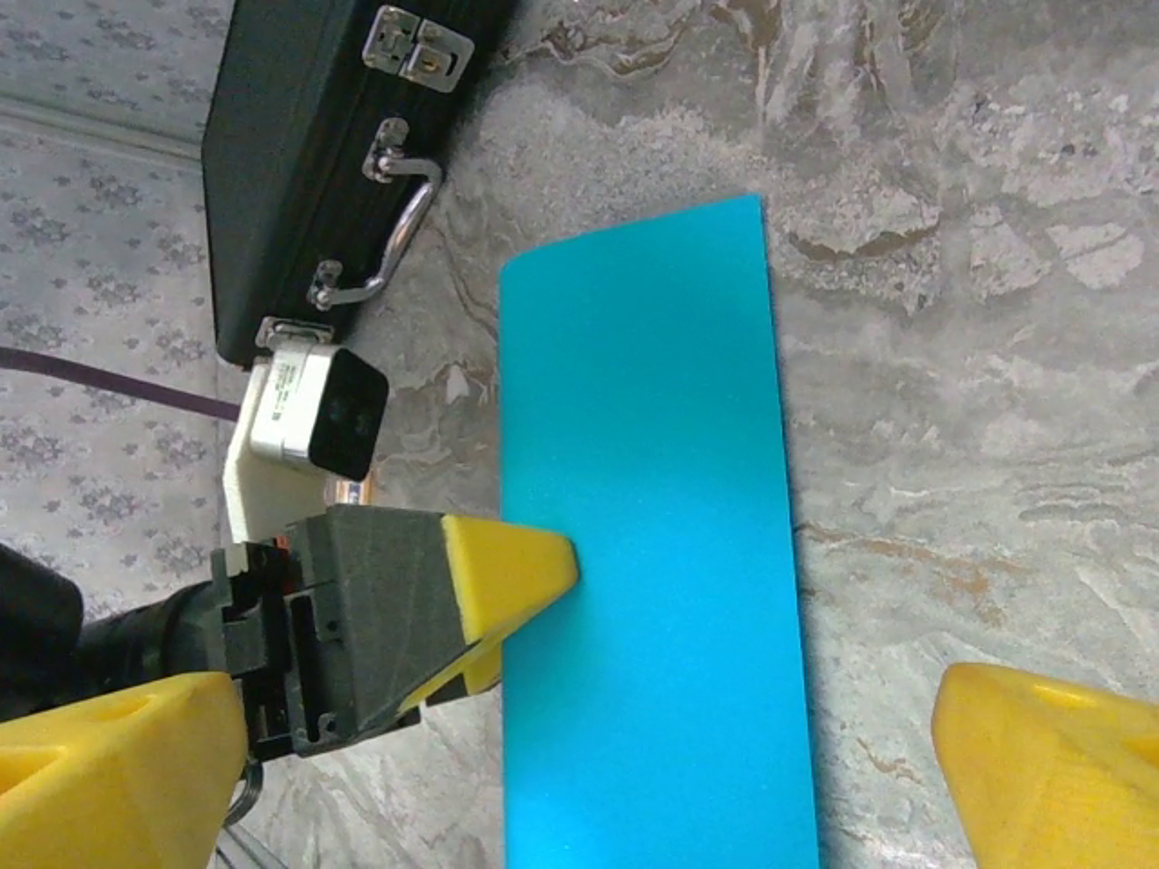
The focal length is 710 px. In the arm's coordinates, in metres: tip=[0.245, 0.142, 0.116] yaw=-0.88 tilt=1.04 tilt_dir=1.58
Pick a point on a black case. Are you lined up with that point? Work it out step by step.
Black case: pixel (299, 109)
Going straight down, the gripper lands at: (957, 625)
Gap right in the image ≈ -0.229 m
Gap up in the image ≈ 0.210 m
Image right, in the arm's axes = (cos(yaw), sin(yaw)) = (cos(-0.88), sin(-0.88)) = (0.637, -0.771)
Image up, in the arm's axes = (-sin(yaw), cos(yaw)) = (0.771, 0.637)
Move = gap right × image right + gap up × image up = -0.229 × (0.637, -0.771) + 0.210 × (0.771, 0.637) = (0.016, 0.310) m
Goal = tip + move = (0.245, 0.142) + (0.016, 0.310) = (0.261, 0.452) m
Distance to move = √(0.016² + 0.310²) = 0.310 m
Lined up (within 0.02 m)? 0.310 ≥ 0.02, so no
